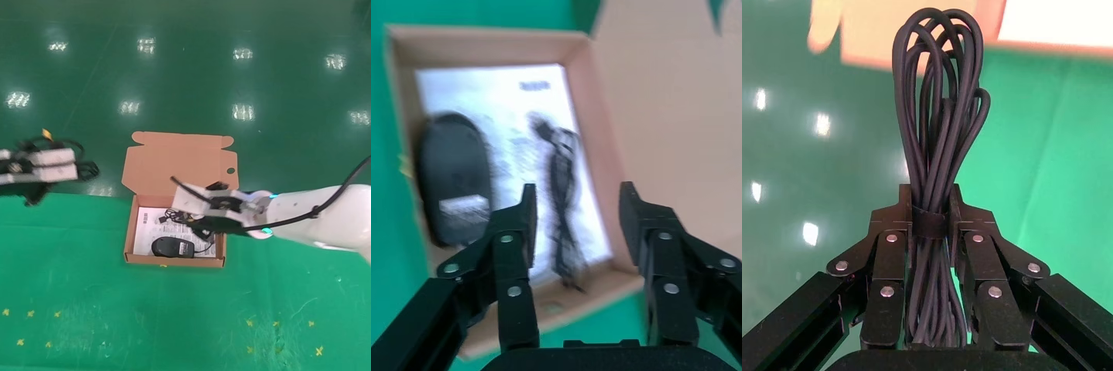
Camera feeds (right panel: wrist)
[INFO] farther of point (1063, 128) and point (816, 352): point (1063, 128)
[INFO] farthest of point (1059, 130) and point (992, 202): point (992, 202)
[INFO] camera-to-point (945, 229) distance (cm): 15
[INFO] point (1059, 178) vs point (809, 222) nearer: point (1059, 178)
